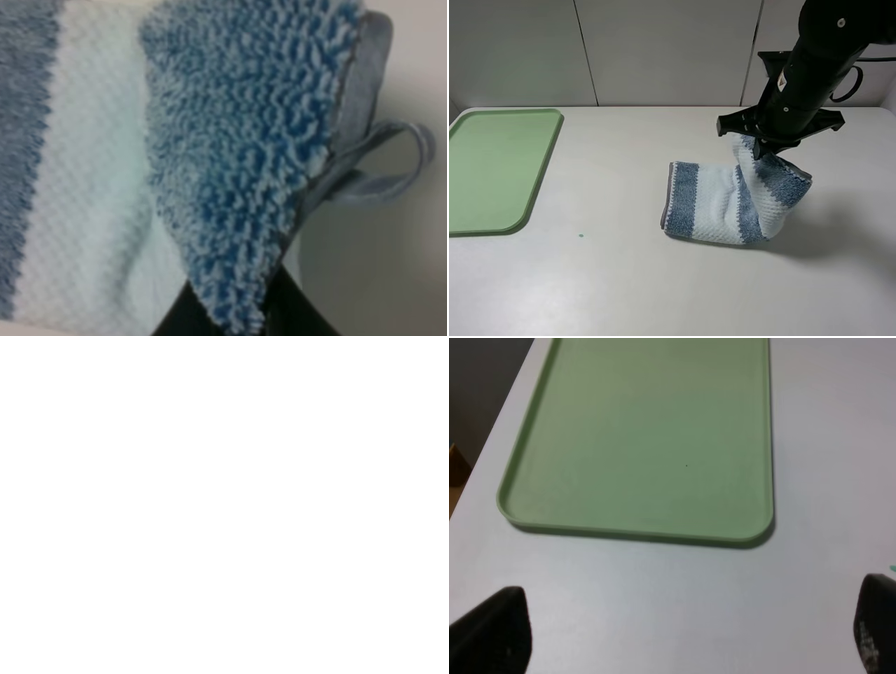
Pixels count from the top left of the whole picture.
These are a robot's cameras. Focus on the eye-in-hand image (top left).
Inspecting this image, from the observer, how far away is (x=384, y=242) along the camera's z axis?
0.260 meters

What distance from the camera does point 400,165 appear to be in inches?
9.45

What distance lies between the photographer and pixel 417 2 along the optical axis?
250 mm

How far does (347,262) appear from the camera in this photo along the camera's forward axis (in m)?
0.261

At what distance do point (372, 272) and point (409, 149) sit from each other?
0.071m

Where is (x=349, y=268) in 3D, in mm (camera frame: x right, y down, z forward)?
(70, 56, 261)

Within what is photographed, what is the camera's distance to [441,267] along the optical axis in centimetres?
26.1

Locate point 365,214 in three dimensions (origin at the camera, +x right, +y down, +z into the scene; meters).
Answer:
(0.078, 0.025, 0.258)

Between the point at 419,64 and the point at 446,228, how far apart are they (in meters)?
0.091

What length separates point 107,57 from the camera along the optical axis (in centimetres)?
20.2

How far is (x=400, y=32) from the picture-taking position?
0.824ft

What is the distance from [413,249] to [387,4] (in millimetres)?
133

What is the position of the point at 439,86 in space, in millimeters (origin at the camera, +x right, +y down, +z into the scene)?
(116, -43, 253)

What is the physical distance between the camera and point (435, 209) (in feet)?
0.848

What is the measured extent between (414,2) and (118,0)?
155 millimetres

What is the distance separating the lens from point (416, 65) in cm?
25.3
